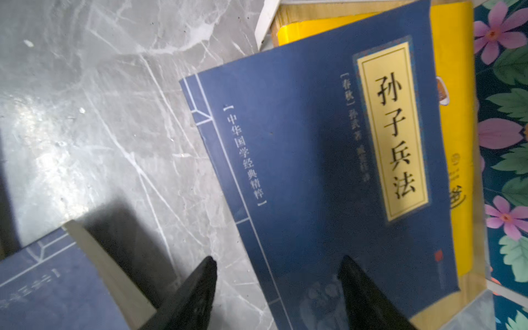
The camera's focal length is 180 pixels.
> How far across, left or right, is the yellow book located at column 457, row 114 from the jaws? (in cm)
13.4 centimetres right to line up with the yellow book located at column 457, row 114.
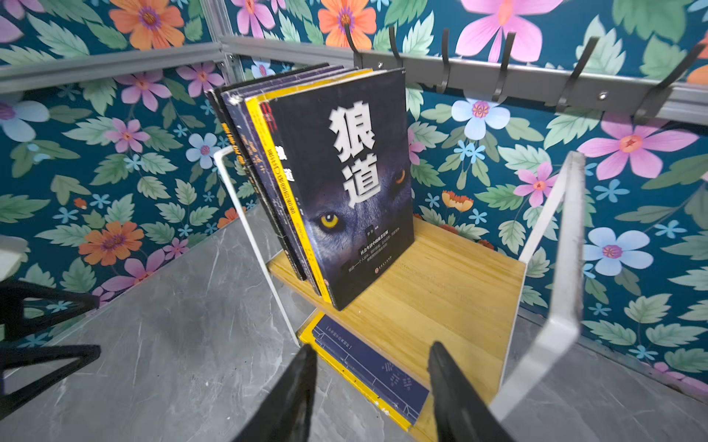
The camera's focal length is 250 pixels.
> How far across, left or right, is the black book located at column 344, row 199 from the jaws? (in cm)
2.2 centimetres left to line up with the black book located at column 344, row 199.
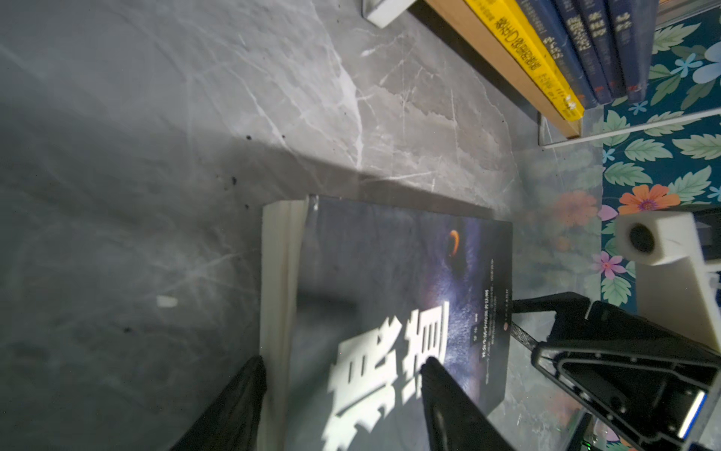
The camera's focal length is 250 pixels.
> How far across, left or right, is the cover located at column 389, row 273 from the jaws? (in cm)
1.7 centimetres right to line up with the cover located at column 389, row 273.
